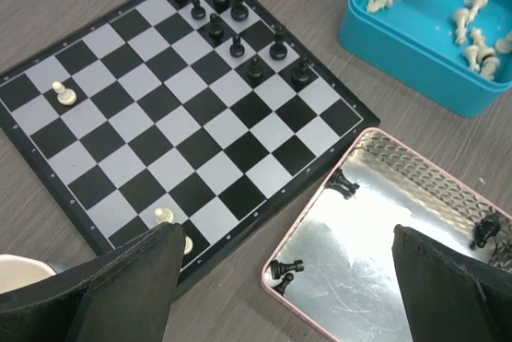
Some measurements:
(1) Down or up in the picture: which way must the blue tray at column 406, row 40 go to end up at the off-white pawn at column 66, row 95?
Solution: Down.
(2) Across the image, toward the blue tray at column 406, row 40, which way does the off-white pawn at column 66, row 95 need to go? Left or right?
Solution: Right.
